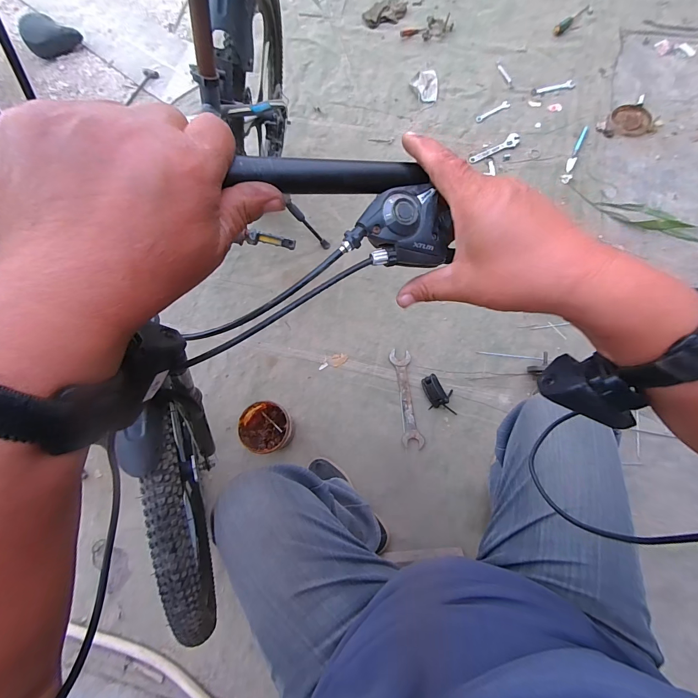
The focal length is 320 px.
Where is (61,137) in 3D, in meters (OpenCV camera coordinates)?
(-0.122, -0.090, 0.138)

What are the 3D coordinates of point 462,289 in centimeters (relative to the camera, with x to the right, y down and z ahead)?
(8.0, -4.2, 23.0)

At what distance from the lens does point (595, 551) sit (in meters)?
0.39

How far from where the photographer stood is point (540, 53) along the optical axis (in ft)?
3.89

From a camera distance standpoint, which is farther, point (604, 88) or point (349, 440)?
point (604, 88)

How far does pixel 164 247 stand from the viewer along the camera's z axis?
0.15 meters

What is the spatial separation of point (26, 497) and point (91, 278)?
0.10 metres

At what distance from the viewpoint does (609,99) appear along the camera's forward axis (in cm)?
112.6

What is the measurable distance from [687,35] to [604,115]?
422 mm

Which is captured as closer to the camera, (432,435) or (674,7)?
(432,435)

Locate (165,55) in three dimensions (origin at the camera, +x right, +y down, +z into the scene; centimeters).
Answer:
(-72.2, -115.6, 127.8)

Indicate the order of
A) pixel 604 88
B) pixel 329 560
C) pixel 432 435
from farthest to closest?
pixel 604 88 → pixel 432 435 → pixel 329 560

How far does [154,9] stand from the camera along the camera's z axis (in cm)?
134.7

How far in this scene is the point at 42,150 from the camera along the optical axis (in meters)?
0.14

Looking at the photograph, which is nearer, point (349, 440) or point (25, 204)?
point (25, 204)

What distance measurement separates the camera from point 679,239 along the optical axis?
97.0cm

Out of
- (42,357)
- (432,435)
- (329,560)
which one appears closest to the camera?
(42,357)

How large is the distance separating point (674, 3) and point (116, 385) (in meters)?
2.17

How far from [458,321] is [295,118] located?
36.84 inches

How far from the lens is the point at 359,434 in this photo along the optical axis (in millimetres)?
883

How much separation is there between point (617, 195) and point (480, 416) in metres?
0.85

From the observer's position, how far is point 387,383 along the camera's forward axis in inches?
36.01

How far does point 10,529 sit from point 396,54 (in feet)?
5.39
